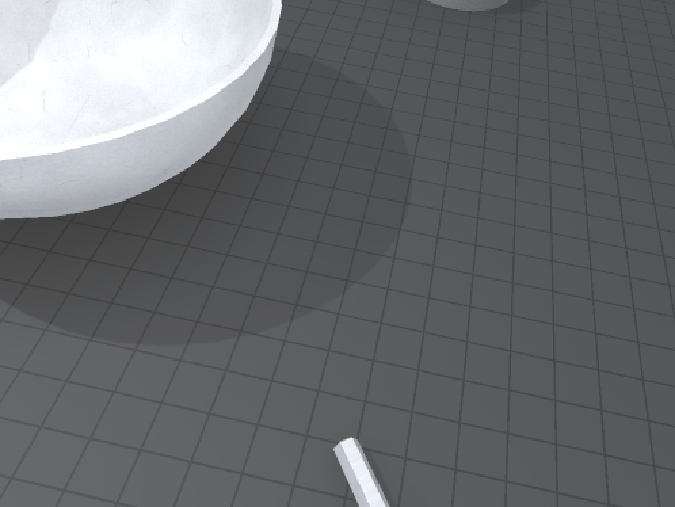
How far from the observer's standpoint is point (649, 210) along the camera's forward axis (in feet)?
0.805

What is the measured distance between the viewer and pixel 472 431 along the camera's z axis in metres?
0.178

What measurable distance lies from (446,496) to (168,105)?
19.2 centimetres

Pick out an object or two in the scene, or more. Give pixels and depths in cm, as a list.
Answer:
- bowl (54, 49): 27.3 cm

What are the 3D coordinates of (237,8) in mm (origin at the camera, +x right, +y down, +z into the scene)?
(-41, -101, 250)

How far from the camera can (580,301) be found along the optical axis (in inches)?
8.35

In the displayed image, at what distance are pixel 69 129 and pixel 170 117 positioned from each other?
0.330 ft

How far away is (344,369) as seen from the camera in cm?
18.9

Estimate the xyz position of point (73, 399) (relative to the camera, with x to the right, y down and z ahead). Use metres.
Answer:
(-0.077, 0.043, 0.177)

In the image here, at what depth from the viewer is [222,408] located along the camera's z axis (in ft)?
0.583

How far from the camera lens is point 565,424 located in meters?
0.181

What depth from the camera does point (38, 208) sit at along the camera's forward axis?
17.7 cm

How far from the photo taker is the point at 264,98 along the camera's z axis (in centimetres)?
27.5

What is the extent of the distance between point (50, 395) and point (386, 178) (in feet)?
0.476
